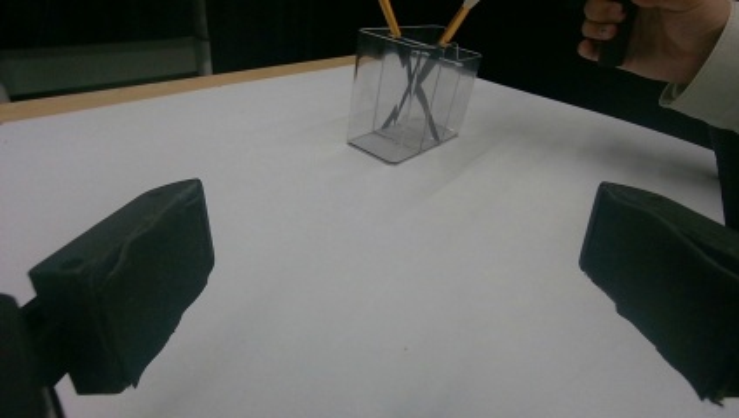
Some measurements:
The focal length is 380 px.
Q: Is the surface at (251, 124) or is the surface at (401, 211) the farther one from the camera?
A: surface at (251, 124)
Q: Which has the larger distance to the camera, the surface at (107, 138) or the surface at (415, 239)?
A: surface at (107, 138)
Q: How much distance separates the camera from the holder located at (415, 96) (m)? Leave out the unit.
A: 0.310
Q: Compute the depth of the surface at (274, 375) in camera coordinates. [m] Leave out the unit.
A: 0.163
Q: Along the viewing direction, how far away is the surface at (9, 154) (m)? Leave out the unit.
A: 0.276
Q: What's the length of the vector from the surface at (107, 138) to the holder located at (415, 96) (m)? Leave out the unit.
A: 0.260
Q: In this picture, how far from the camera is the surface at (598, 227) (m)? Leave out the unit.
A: 0.081
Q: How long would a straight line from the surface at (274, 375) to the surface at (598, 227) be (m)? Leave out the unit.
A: 0.139
